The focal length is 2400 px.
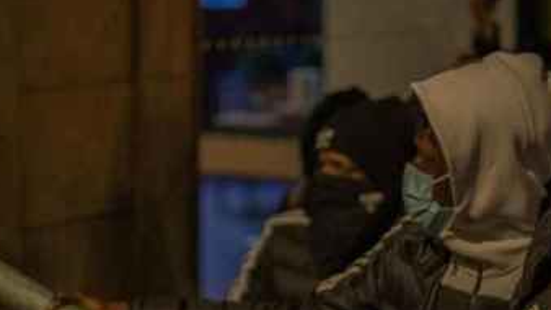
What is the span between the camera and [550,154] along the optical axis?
4684 mm

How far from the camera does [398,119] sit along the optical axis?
6.67 m

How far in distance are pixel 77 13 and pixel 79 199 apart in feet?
1.60

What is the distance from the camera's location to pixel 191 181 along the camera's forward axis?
268 inches

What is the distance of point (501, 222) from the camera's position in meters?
4.67

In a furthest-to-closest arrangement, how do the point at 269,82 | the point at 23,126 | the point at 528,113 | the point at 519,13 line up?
the point at 519,13 > the point at 269,82 > the point at 23,126 > the point at 528,113

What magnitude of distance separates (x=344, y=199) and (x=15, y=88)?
1124 millimetres

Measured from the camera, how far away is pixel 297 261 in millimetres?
6781

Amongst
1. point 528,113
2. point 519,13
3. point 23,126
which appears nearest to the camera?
point 528,113

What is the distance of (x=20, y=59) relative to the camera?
5.99 meters

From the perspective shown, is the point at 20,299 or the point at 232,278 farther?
the point at 232,278

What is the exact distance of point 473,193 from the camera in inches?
182

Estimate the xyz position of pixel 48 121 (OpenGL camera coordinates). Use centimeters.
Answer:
(-58, 9, -615)

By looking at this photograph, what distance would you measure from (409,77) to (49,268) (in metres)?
3.93

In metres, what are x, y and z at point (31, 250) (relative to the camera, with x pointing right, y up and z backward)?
(-0.62, -0.24, -6.11)

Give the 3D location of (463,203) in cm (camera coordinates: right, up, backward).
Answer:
(36, -9, -463)

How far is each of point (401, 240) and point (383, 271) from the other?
0.08 metres

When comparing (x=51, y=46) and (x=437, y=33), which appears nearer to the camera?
(x=51, y=46)

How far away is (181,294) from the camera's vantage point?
22.2 ft

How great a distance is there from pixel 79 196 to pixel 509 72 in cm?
196

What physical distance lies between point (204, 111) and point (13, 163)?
16.7 feet

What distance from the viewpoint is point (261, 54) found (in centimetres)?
943

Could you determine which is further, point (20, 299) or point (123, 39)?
point (123, 39)
